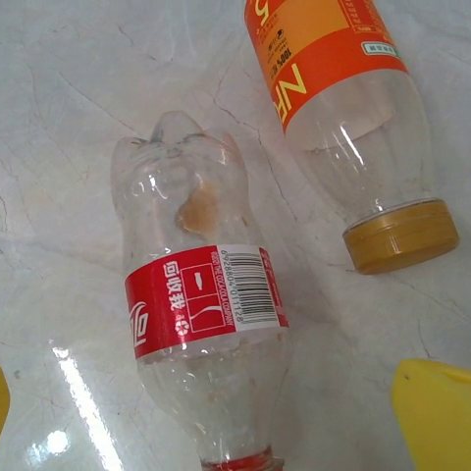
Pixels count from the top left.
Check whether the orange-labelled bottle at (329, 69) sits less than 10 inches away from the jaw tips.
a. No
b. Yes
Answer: b. Yes
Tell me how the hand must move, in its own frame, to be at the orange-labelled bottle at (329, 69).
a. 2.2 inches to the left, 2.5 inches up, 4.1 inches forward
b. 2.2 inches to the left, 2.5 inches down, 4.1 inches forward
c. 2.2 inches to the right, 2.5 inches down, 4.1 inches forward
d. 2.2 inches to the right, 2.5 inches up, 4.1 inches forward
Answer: d. 2.2 inches to the right, 2.5 inches up, 4.1 inches forward
